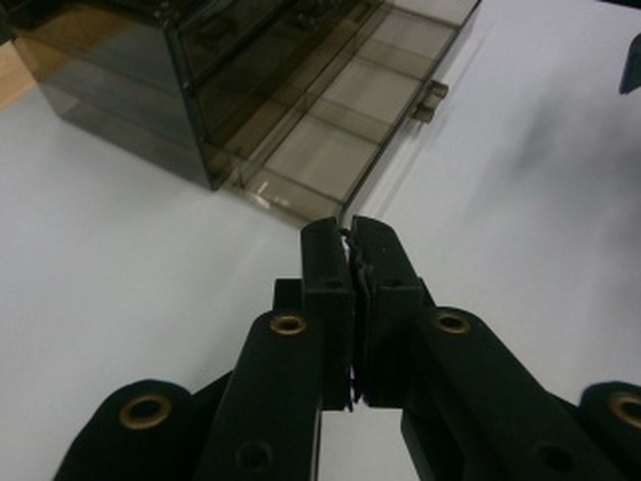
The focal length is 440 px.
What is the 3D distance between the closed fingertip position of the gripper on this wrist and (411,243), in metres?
0.131

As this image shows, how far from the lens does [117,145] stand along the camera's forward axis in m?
0.268

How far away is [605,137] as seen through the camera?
28.1 cm

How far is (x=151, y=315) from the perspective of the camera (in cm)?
21.2

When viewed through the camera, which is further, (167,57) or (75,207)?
(75,207)

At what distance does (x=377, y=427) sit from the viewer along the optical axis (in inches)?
7.38

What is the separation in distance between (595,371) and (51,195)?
0.302 metres

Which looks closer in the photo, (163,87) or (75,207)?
(163,87)

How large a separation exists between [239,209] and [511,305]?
15.2 cm

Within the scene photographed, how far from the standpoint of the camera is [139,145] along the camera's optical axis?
0.253 m

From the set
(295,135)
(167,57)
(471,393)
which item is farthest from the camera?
(295,135)

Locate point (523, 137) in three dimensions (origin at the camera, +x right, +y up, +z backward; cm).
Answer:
(12.9, 6.5, -28.0)

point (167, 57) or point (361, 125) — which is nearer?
point (167, 57)

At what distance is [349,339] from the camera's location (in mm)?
77

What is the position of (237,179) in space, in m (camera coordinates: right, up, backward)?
(-0.047, 0.034, -0.243)

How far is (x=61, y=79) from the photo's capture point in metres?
0.240

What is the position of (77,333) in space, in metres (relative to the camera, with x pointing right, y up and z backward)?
(-0.119, -0.045, -0.206)

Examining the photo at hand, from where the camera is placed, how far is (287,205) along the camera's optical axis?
0.237 m

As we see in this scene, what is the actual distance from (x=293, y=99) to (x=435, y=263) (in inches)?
5.79

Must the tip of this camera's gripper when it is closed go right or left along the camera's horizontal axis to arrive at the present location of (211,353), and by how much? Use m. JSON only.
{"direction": "left", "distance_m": 0.056}

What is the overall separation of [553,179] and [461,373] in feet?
0.785

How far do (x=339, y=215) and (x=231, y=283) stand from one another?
6.5 centimetres

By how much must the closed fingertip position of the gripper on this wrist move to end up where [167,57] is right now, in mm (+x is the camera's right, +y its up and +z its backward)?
(-68, 84, -63)

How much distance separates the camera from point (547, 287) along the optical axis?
0.225 metres

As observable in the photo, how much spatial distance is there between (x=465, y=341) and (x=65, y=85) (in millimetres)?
266

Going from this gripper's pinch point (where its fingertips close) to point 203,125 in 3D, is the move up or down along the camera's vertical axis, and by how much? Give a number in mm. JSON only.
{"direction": "up", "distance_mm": 65}

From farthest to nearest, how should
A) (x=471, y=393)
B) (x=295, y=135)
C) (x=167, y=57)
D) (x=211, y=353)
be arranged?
(x=295, y=135) → (x=211, y=353) → (x=167, y=57) → (x=471, y=393)
